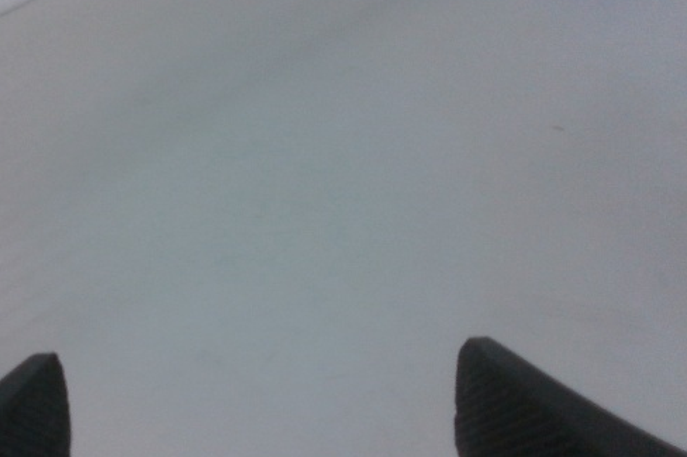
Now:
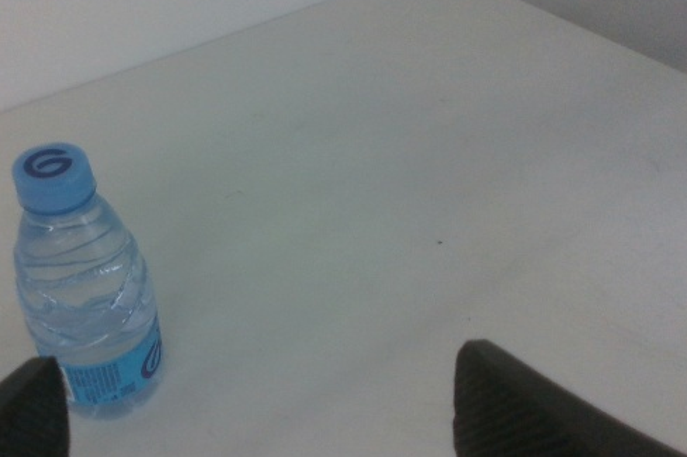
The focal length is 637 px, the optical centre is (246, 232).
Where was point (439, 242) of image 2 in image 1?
[579, 132]
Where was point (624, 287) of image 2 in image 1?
out of view
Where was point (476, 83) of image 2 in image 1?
out of view
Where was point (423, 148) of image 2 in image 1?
[566, 12]
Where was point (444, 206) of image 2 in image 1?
[586, 87]
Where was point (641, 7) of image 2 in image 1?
out of view
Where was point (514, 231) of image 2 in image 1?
[659, 120]
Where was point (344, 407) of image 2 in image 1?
[480, 307]
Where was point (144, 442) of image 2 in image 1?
[302, 334]
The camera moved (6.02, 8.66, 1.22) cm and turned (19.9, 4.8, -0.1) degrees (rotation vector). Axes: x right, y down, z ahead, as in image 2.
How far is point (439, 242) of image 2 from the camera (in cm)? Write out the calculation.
Match in image 1: (579, 132)
Lens distortion: small
With the camera's turn undone = (579, 132) rotated by (-19.9, -4.8, 0.1) degrees = (515, 356)
Parallax in y = 356 - 242 = 114 px
Pixels from centre = 356 - 232 = 124 px
Depth = (focal length · move down - pixels from centre · move ahead) / parallax = (637 · 8.66 - 124 · 1.22) / 114 = (5516.42 - 151.28) / 114 = 5365.14 / 114 = 47.1 cm
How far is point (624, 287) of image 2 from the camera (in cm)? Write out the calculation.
Match in image 1: out of view, so can't triangulate
Depth ≈ 43.3 cm
